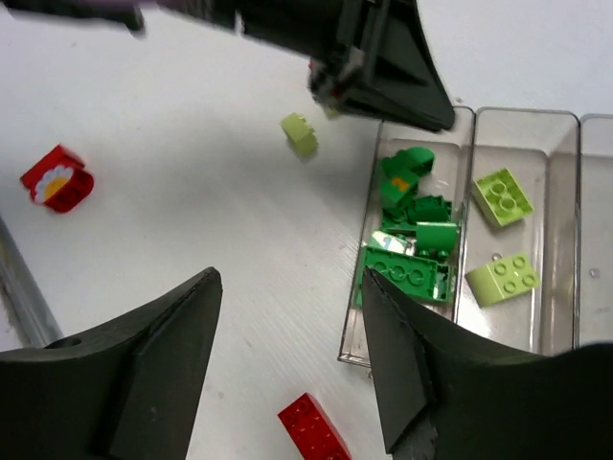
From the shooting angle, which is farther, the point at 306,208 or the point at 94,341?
the point at 306,208

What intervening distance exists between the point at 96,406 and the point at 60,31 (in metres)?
0.673

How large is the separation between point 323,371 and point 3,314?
0.371m

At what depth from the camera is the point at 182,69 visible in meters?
0.478

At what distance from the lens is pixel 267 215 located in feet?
1.294

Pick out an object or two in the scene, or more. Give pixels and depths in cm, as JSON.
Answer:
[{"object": "tray", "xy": [556, 288], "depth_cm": 31.9}, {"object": "red lego", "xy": [315, 425], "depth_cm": 30.9}]

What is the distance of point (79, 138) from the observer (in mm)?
480

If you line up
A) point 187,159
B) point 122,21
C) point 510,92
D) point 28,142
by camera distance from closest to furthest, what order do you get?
point 122,21 → point 510,92 → point 187,159 → point 28,142

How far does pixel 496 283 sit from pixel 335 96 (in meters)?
0.202

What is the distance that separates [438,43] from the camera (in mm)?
413

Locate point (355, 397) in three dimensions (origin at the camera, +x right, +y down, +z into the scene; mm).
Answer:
(43, 141, 326)

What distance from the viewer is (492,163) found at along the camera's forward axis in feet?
1.187

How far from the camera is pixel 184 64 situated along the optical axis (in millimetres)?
480

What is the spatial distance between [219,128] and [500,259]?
32.9 cm

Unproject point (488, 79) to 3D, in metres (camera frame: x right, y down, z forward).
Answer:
(0.190, -0.164, 0.389)

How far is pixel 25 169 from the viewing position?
483mm

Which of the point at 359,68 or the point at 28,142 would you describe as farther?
the point at 28,142

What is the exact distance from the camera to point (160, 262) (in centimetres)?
40.4
